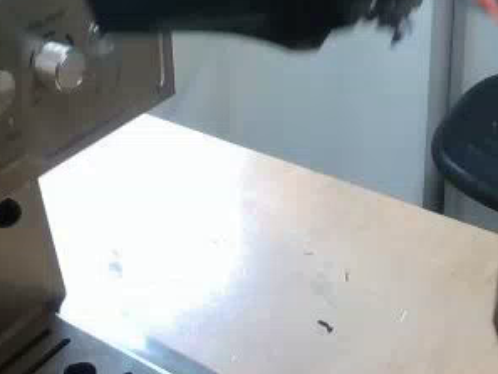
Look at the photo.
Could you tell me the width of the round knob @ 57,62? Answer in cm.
~2.2cm.

